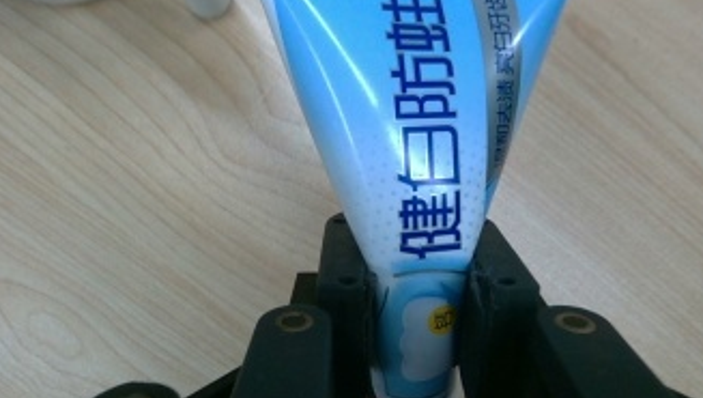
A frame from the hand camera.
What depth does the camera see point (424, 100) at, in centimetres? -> Its depth is about 7.5 cm.
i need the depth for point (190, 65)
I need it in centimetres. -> Maybe 19.2 cm.
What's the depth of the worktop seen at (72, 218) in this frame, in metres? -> 0.185 m, roughly.
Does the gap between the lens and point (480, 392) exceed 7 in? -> no
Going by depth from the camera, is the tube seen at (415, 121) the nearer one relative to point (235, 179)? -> yes
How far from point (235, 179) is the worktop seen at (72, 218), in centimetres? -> They're about 6.5 cm apart.
